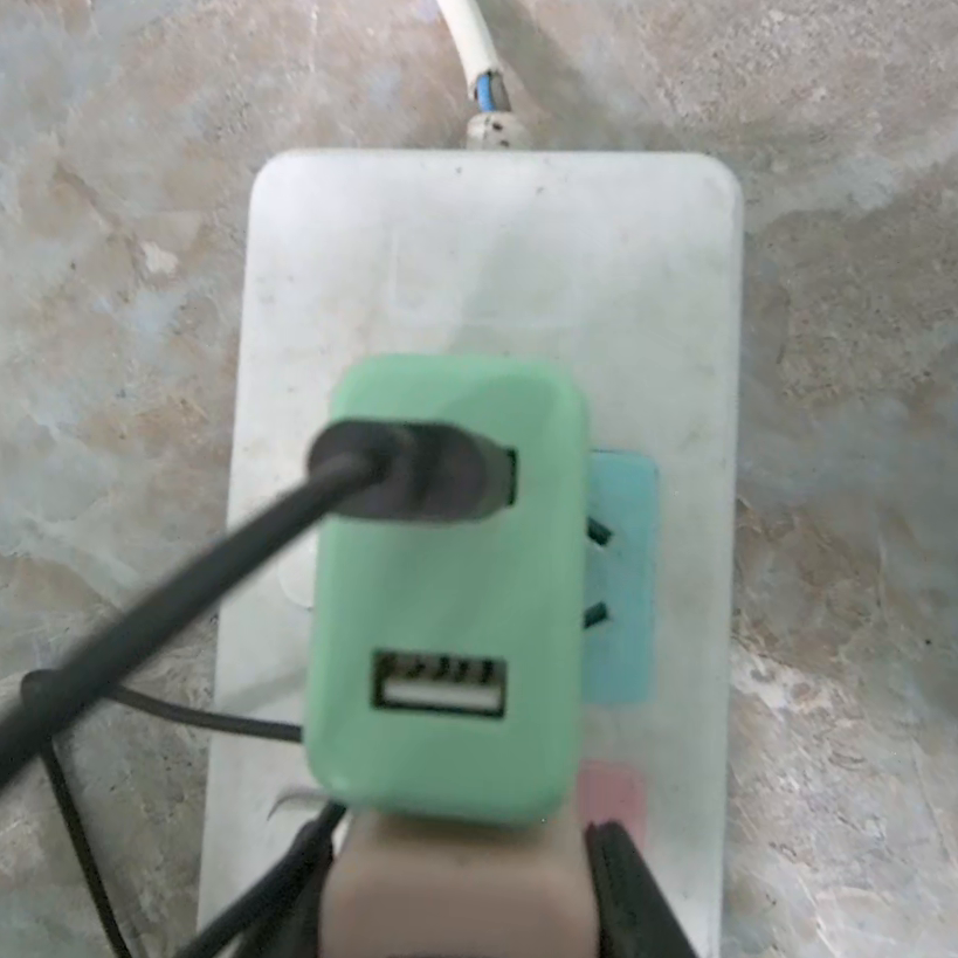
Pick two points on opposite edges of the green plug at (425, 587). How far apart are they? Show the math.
Physical span ≈ 2.5 cm
Endpoints: (316, 581), (585, 596)
Span in the image = √((585 − 316)² + (596 − 581)²) = 269 px
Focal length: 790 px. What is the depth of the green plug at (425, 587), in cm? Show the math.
Depth = focal length × physical span / span in the image = 790 × 2.5 / 269 = 7.3 cm
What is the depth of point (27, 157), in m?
0.163
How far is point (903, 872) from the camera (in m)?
0.136
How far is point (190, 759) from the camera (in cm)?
14.9
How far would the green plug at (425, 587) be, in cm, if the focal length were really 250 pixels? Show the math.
Depth = focal length × physical span / span in the image = 250 × 2.5 / 269 = 2.3 cm
